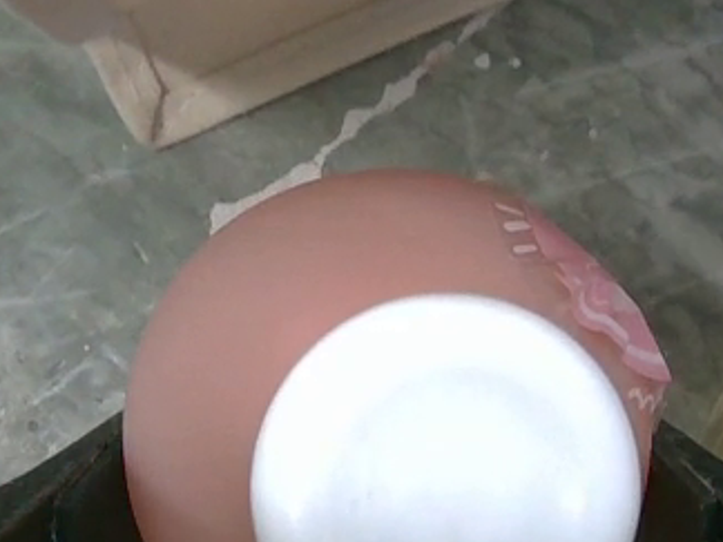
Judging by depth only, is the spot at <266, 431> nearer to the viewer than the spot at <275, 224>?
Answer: Yes
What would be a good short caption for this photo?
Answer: Pink container with white top, seen from above
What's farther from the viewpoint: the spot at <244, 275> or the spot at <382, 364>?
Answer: The spot at <244, 275>
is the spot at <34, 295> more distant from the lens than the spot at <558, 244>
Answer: Yes
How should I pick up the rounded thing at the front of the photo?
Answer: Grip it gently around its sides and keep it upright.
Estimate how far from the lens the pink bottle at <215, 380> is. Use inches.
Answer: 4.3 inches
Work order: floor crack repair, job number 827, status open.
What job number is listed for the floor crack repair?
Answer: Job number 827
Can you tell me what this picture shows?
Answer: A close-up, from above, of a pinkish container with a round white top, over a worn grey-green surface with a pale crack and part of a tan, box-like object.
